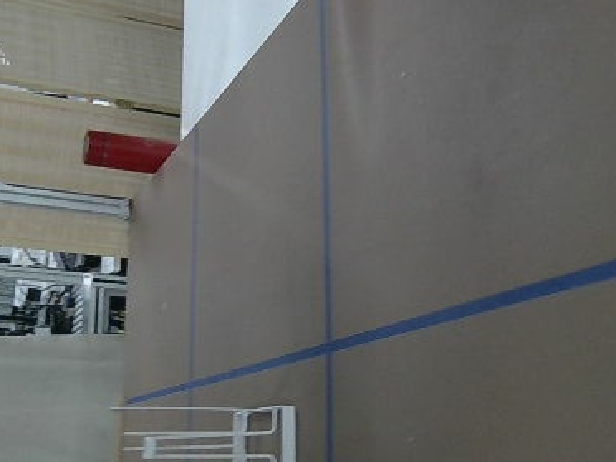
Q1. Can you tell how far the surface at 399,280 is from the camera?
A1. about 25.3 inches

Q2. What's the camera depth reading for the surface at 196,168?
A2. about 45.9 inches

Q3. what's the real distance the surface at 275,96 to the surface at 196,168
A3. about 11.2 inches

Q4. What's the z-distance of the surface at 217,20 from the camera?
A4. about 57.6 inches

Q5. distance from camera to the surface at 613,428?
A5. about 17.3 inches

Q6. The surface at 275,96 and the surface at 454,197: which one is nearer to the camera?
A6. the surface at 454,197

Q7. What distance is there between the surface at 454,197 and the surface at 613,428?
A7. about 8.4 inches

